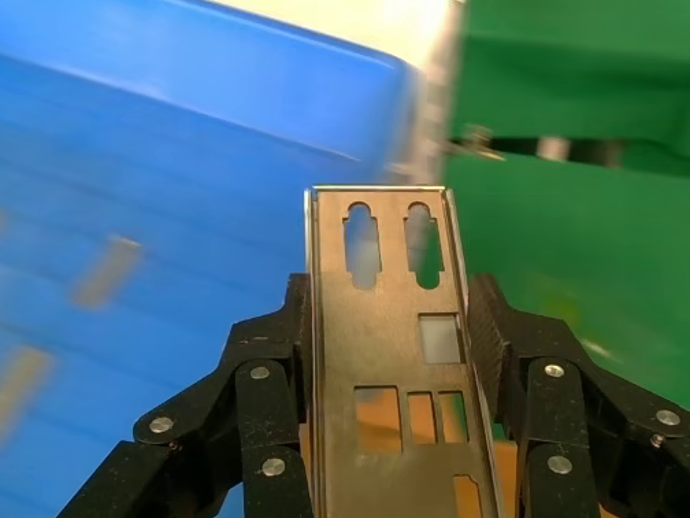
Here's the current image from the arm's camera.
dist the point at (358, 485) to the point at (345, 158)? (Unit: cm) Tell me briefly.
About 25.4 cm, straight-line.
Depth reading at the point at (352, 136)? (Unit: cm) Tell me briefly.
36.5 cm.
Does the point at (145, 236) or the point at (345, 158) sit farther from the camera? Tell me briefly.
I think the point at (345, 158).
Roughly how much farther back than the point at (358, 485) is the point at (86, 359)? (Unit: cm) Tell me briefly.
11.1 cm.
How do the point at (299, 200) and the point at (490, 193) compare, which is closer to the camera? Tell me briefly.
That would be the point at (299, 200).
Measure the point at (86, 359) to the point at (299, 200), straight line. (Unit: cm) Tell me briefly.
13.9 cm
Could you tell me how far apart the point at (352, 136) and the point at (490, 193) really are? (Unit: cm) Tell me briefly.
Around 49.0 cm.
